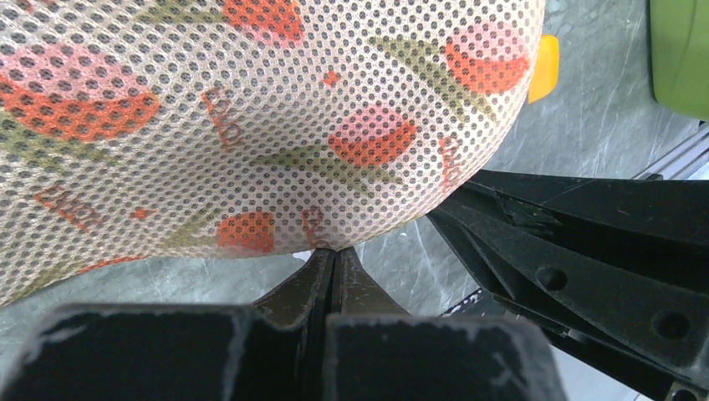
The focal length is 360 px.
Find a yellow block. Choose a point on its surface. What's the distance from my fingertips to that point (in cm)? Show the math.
Where the fingertips would meet: at (338, 245), depth: about 14.9 cm
Yellow block: at (545, 78), depth: about 24.6 cm
Forward = object depth - fingertip depth = 24.6 - 14.9 = 9.7 cm
Right of the fingertips: about 13.8 cm
Down from the fingertips: about -10.3 cm
Straight-line distance = sqrt(forward^2 + right^2 + down^2) = sqrt(9.7^2 + 13.8^2 + (-10.3)^2) = 19.8 cm
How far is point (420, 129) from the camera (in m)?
0.12
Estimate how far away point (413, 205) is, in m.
0.13
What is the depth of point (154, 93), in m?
0.09
